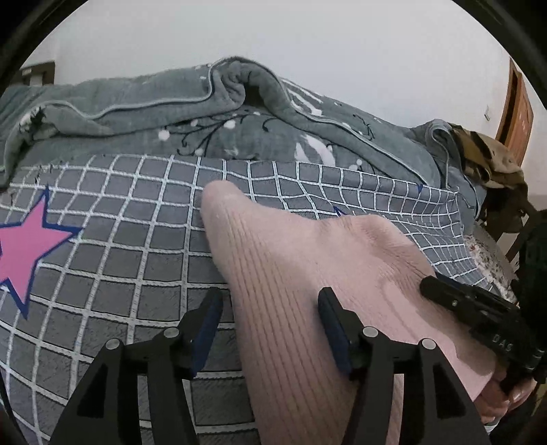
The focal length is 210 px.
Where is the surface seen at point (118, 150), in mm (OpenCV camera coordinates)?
(-233, -135, 240)

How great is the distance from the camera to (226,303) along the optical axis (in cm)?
16.0

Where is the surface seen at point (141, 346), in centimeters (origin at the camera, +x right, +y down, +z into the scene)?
(-5.3, 4.4, 6.5)

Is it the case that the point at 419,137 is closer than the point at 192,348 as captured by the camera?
No

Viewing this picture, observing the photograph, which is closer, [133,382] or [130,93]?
[133,382]

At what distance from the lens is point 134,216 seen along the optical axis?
200 mm

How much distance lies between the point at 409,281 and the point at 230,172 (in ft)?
0.905

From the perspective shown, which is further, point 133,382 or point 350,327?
point 350,327

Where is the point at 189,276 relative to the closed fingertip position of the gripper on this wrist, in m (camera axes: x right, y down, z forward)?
(-0.071, -0.002, 0.042)

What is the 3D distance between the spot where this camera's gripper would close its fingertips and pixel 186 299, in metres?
0.072

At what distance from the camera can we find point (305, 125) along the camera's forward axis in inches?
13.69

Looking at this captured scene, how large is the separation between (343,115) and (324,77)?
11.74 inches

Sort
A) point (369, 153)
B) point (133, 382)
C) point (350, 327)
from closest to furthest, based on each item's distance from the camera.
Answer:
point (133, 382) → point (350, 327) → point (369, 153)

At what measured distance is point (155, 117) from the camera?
10.26 inches

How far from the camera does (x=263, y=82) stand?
11.50 inches

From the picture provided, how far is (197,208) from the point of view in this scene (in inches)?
9.59

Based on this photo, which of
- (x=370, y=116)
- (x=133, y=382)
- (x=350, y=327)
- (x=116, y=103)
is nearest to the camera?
(x=133, y=382)

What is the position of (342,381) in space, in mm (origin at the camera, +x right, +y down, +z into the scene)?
(37, 73, 84)

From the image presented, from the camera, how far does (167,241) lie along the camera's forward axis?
19.5 centimetres

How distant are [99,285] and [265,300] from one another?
0.142 metres

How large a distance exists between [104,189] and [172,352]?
0.805ft

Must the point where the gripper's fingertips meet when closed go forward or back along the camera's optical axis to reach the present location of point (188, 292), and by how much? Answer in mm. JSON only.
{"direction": "forward", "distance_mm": 29}

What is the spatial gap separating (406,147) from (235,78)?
0.451 meters

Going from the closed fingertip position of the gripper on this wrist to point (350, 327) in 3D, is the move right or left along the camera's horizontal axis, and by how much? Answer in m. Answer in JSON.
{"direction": "right", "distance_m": 0.035}

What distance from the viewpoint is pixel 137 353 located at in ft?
0.200

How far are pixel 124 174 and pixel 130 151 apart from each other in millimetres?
58

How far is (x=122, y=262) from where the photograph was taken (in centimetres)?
15.8
